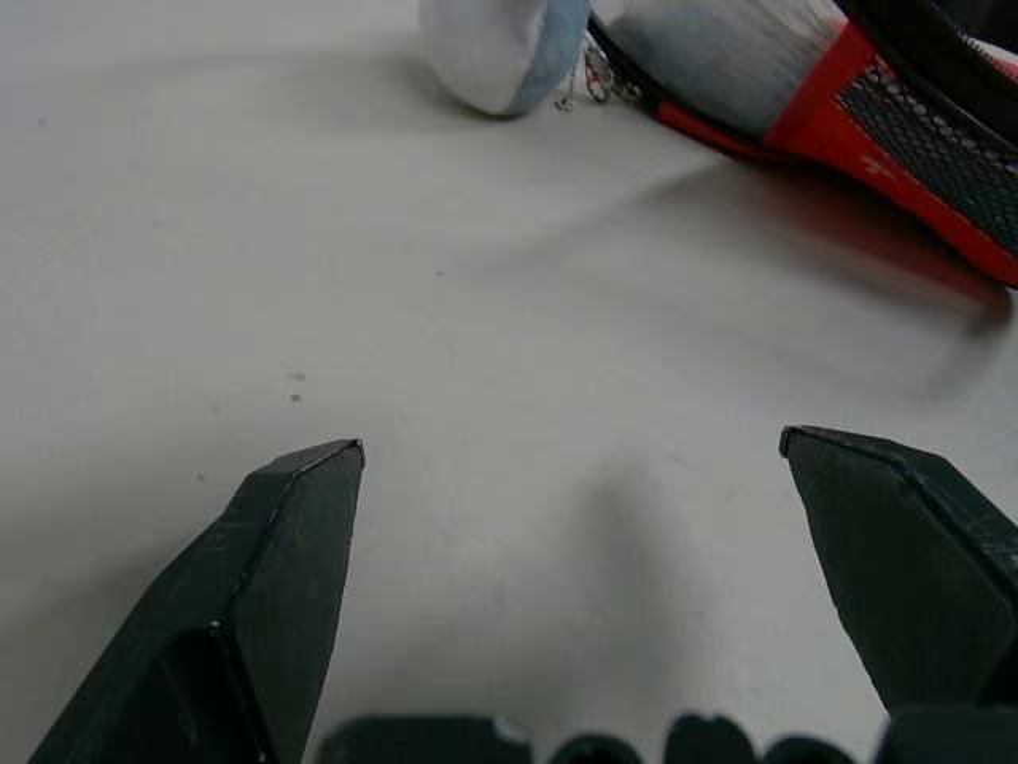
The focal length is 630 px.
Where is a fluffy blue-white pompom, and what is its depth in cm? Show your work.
Position in the image: (503, 54)
Edge pixels: (428, 58), (576, 58)
Size in the image = 576 - 428 = 148 px
True size ≈ 5.6 cm
Distance from the camera = focal length · true size / size in the image = 630 · 5.6 / 148 = 23.8 cm
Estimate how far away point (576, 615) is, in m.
0.118
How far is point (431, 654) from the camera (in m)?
0.107
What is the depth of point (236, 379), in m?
0.140
